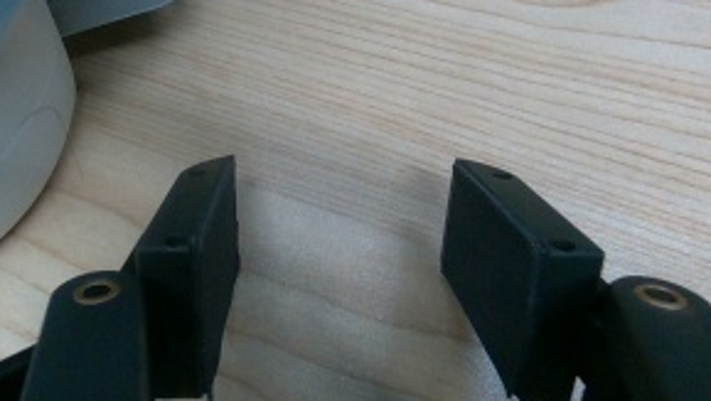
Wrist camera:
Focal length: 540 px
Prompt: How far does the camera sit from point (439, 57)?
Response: Roughly 14.3 cm

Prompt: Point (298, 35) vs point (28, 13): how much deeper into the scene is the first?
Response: Roughly 5.4 cm

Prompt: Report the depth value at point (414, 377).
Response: Roughly 10.4 cm

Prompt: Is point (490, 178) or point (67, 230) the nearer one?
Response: Point (490, 178)

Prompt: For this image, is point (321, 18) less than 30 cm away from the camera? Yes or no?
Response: Yes

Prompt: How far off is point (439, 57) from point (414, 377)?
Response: Roughly 8.2 cm

